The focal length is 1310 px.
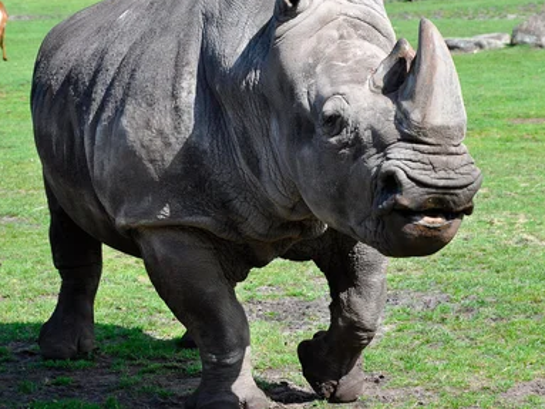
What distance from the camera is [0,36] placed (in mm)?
26333

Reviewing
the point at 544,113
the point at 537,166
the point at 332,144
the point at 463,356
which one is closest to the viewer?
the point at 332,144

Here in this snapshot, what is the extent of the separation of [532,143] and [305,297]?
7.21m

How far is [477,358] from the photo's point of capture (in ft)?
20.8

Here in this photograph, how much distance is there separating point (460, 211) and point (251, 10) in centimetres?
147

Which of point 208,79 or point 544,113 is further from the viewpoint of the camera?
point 544,113

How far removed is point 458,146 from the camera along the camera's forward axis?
4.35m

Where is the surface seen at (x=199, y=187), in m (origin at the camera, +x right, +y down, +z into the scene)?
(-0.29, -0.07, 5.29)

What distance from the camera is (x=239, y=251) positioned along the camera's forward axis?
548 cm

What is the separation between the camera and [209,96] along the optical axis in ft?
17.5

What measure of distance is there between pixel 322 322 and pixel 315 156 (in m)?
2.68

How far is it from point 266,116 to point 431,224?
105 centimetres

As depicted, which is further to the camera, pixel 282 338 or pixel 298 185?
pixel 282 338

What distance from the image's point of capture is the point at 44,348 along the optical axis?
6.75 m

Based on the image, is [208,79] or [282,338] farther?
[282,338]

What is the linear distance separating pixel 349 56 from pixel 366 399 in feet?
5.79

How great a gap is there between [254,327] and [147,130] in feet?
6.89

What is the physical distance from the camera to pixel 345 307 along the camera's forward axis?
18.4ft

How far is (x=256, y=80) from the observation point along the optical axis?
5.07 m

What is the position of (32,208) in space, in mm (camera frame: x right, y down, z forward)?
(-2060, 36, 11305)

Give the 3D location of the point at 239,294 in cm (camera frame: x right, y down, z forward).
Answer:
(-20, 54, 798)

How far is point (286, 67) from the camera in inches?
192

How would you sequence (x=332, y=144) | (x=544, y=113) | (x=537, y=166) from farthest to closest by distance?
1. (x=544, y=113)
2. (x=537, y=166)
3. (x=332, y=144)
